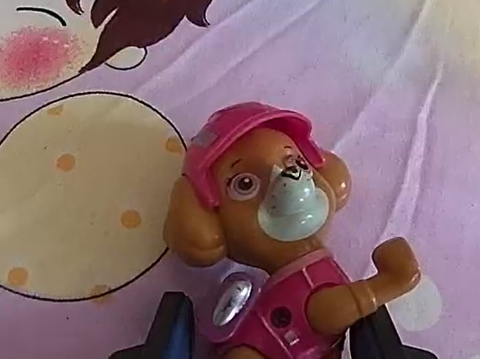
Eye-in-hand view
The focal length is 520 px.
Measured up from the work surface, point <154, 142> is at 0 cm.
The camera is 13 cm above the work surface.
